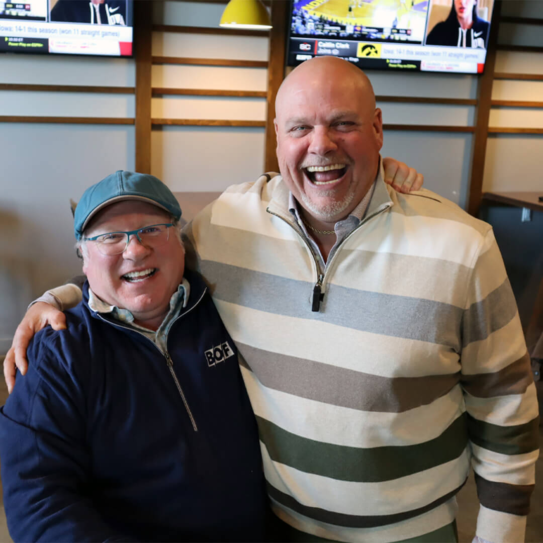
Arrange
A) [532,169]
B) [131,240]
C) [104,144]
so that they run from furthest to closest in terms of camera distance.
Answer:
[532,169]
[104,144]
[131,240]

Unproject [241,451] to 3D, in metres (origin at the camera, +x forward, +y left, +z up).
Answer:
(1.34, 0.07, -0.42)

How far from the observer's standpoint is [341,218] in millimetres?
1417

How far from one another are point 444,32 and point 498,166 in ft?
4.00

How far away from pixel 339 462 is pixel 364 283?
0.41 meters

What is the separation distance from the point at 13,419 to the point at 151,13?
11.6 ft

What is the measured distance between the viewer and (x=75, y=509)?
1.13 meters

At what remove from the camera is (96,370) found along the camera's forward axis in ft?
4.07

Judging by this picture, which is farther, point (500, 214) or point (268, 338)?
point (500, 214)

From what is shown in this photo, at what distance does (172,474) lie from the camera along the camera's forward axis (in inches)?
49.4

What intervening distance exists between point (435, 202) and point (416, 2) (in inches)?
136

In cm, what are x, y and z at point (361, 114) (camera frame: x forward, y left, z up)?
(140, -22, 38)

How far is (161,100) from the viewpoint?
13.9 feet

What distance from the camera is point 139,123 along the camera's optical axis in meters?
4.14

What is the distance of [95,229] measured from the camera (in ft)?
4.38

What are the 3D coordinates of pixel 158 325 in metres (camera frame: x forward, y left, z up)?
(1.39, 0.27, -0.13)

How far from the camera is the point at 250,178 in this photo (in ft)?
15.0

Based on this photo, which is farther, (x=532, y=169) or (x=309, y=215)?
(x=532, y=169)

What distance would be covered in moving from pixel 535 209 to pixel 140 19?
2967 mm

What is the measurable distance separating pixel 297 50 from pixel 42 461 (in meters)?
3.73

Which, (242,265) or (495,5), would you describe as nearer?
(242,265)

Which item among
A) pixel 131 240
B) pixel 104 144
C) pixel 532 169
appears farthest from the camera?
pixel 532 169

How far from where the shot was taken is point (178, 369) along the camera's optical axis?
1.32 metres
